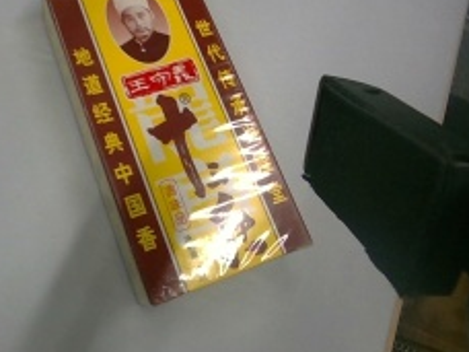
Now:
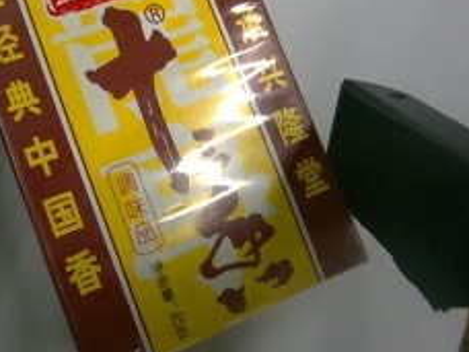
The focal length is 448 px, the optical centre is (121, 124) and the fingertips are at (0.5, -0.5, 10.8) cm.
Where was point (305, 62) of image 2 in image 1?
[276, 131]
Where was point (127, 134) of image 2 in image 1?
[170, 163]
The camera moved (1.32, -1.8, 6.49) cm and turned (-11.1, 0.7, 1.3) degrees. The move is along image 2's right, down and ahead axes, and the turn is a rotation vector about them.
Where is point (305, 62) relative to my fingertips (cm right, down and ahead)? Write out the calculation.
In image 1: (276, 131)
Lens distortion: small
Without the rotation = (276, 131) rotated by (11.1, -0.7, -1.3) degrees = (272, 40)
Parallax in x = 272 − 305 = -33 px
Pixels from centre = 272 − 121 = 151 px
Depth = (focal length × move right − pixels from centre × move ahead) / parallax = (448 × 1.32 − 151 × 6.49) / (-33) = (591.36 − 979.99) / (-33) = -388.63 / (-33) = 11.8 cm
Right of the camera = (x − centre x) × depth / focal length = (305 − 121) × 11.8 / 448 = 4.8 cm
Down from the camera = (y − centre y) × depth / focal length = (62 − 124) × 11.8 / 448 = -1.6 cm
From the fingertips = (right, down, depth) − fingertips = (4.8, -1.6, 11.8) − (0.5, -0.5, 10.8) = (4.3, -1.1, 1.0) cm
Between the fingers? maybe
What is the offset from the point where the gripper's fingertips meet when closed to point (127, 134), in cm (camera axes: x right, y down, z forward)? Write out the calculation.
In image 1: (170, 163)
Lens distortion: small
Without the rotation = (170, 163) rotated by (11.1, -0.7, -1.3) degrees = (164, 75)
Parallax in y = 75 − 134 = -59 px
Pixels from centre = 75 − 124 = -49 px
Depth = (focal length × move down − pixels from centre × move ahead) / parallax = (448 × (-1.8) − (-49) × 6.49) / (-59) = (-806.4 − (-318.01)) / (-59) = -488.39 / (-59) = 8.3 cm
Right of the camera = (x − centre x) × depth / focal length = (127 − 121) × 8.3 / 448 = 0.1 cm
Down from the camera = (y − centre y) × depth / focal length = (134 − 124) × 8.3 / 448 = 0.2 cm
From the fingertips = (right, down, depth) − fingertips = (0.1, 0.2, 8.3) − (0.5, -0.5, 10.8) = (-0.4, 0.7, -2.5) cm
Between the fingers? maybe
